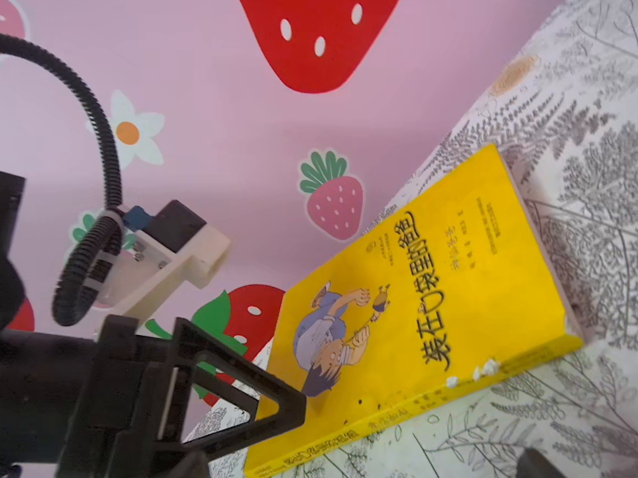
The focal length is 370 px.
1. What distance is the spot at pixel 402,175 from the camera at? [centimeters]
40.6 centimeters
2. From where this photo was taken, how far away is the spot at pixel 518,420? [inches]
4.9 inches
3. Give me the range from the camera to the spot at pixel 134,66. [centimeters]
35.0 centimeters
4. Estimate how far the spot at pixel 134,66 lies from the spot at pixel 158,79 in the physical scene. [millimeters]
20 millimeters
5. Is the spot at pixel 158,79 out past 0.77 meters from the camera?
No
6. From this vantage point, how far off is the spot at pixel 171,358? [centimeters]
17.1 centimeters
